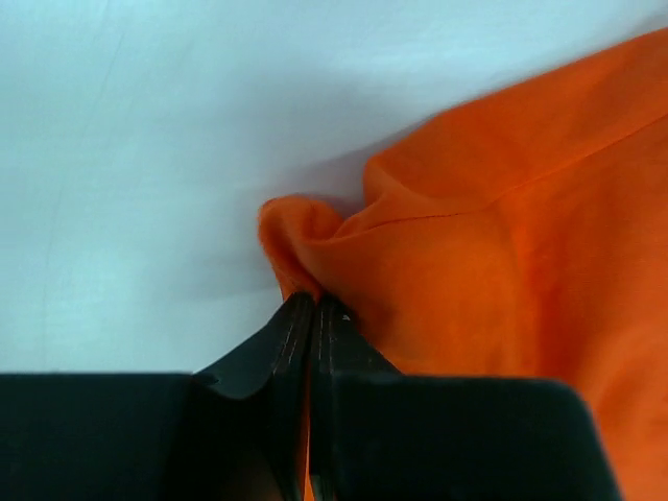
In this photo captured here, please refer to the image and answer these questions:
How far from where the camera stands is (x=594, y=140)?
142 millimetres

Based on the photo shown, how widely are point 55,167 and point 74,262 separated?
3.2 centimetres

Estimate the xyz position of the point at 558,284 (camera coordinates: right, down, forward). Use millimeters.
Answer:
(90, 11, 159)

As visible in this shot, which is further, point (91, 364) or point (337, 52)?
point (91, 364)

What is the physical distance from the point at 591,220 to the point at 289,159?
0.115 m

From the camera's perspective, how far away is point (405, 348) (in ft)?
0.444

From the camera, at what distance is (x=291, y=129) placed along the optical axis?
5.27 inches

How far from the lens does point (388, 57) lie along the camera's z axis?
131 millimetres

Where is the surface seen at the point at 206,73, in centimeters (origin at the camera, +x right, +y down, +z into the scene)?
(-3.7, -5.5, 12.1)

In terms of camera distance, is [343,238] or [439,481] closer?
[439,481]

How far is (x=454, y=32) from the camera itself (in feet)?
0.435

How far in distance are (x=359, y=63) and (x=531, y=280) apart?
0.103 meters

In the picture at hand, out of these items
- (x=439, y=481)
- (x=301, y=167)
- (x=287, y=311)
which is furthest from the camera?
(x=301, y=167)

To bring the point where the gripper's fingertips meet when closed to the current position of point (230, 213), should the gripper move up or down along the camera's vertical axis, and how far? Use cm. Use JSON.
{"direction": "up", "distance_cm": 3.2}

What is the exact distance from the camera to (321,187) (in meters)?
0.144

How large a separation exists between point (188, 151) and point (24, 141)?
1.80 inches

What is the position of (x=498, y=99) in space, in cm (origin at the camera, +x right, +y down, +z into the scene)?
(5.7, -5.3, 13.8)

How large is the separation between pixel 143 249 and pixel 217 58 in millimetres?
67

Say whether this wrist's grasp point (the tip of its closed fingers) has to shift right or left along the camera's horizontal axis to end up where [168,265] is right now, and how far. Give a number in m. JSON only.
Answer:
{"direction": "left", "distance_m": 0.051}

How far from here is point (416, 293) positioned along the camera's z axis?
133 millimetres

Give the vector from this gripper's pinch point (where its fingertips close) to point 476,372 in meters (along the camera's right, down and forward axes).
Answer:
(0.060, 0.026, 0.001)

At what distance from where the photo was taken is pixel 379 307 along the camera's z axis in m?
0.129

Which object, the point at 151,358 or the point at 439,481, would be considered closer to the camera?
the point at 439,481

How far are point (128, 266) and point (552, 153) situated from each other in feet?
0.501

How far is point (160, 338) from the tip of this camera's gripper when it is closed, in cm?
6.1

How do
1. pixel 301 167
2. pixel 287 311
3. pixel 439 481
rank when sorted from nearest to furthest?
pixel 439 481
pixel 287 311
pixel 301 167

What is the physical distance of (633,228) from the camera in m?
0.151
